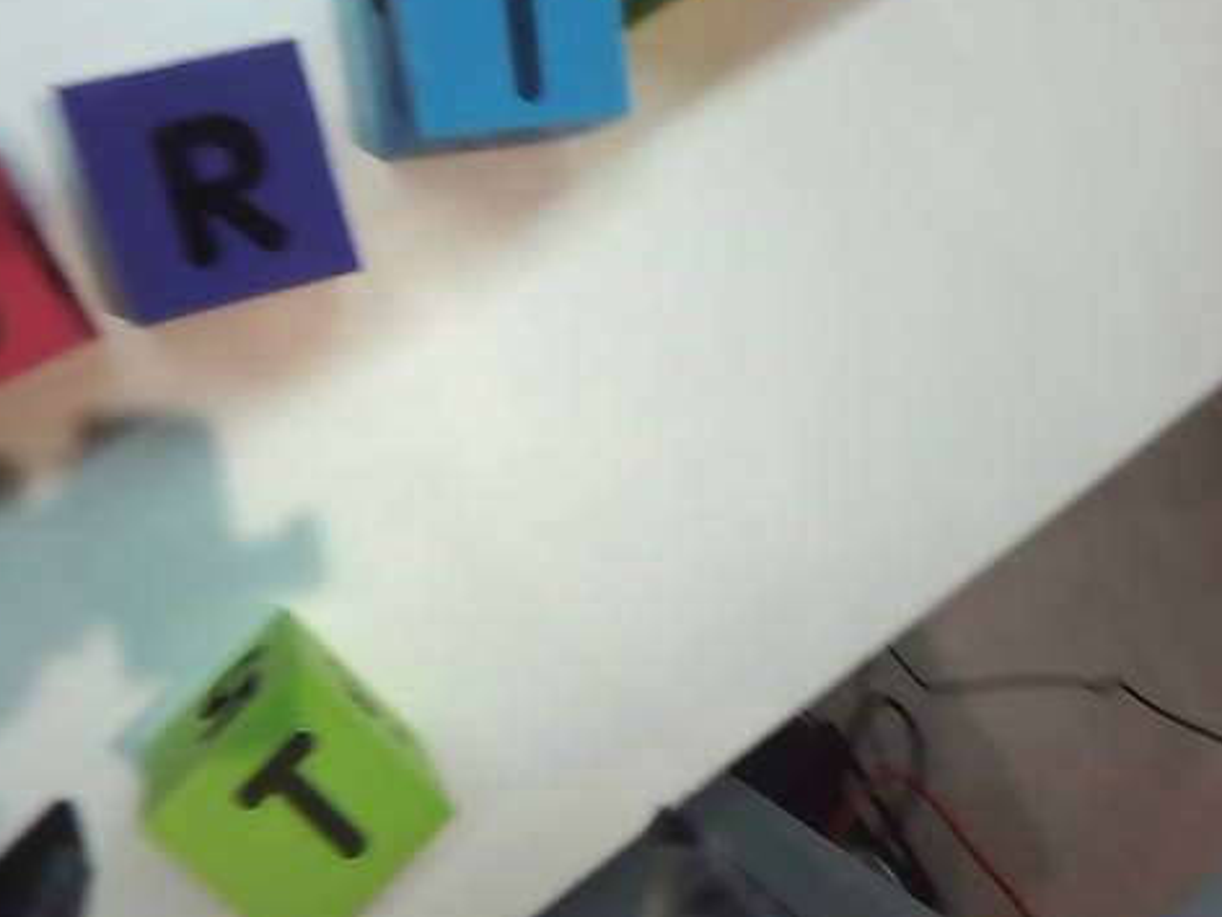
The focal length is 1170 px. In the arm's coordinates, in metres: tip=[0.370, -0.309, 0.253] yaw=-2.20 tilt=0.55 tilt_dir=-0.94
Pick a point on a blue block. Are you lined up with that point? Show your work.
Blue block: pixel (205, 161)
Spot straight below the gripper: (291, 531)
Error right in the picture ≈ -0.021 m
Error up in the picture ≈ 0.084 m
Picture right, in the arm's axes = (cos(yaw), sin(yaw)) = (cos(-2.20), sin(-2.20)) = (-0.589, -0.808)
Picture up, in the arm's axes = (-sin(yaw), cos(yaw)) = (0.808, -0.589)
Move = error right * picture right + error up * picture up = -0.021 * (-0.589, -0.808) + 0.084 * (0.808, -0.589) = (0.080, -0.033) m
Target = tip + move = (0.370, -0.309) + (0.080, -0.033) = (0.450, -0.342) m
Distance to move = sqrt(0.080^2 + (-0.033)^2) = 0.087 m
Lined up (within 0.02 m)? 0.087 >= 0.02, so no
